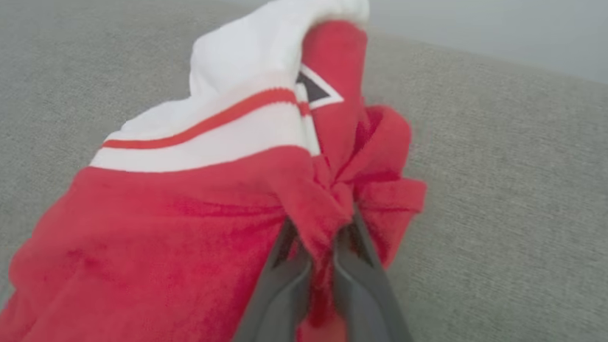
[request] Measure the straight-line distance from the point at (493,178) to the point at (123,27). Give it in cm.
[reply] 34.4 centimeters.
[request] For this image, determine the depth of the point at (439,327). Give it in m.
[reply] 0.170 meters.
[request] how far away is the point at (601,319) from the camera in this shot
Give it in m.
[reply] 0.165 meters.
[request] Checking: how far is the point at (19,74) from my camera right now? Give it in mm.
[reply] 317 millimeters.
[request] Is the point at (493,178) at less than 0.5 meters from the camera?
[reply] Yes.
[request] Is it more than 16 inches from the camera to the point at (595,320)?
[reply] No.
